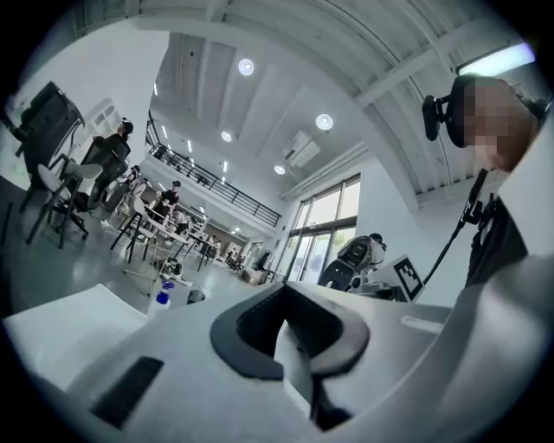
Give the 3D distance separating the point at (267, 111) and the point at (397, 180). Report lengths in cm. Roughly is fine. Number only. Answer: 493
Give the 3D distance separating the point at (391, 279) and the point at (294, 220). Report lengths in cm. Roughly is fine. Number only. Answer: 585
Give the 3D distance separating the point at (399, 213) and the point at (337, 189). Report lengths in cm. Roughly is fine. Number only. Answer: 278
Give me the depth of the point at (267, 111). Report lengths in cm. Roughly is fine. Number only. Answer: 413
